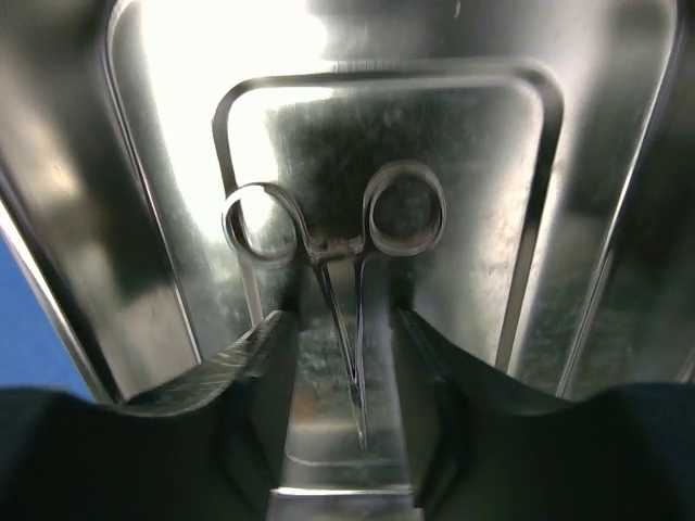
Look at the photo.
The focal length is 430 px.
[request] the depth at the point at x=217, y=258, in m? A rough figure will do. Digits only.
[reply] 0.13
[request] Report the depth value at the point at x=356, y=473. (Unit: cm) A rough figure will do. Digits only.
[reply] 20
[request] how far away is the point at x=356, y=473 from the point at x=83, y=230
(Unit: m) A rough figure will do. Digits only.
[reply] 0.17
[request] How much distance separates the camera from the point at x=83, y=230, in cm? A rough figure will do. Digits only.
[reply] 10
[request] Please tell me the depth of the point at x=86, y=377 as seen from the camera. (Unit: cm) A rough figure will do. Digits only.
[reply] 10
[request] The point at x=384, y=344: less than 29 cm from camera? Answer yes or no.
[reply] Yes
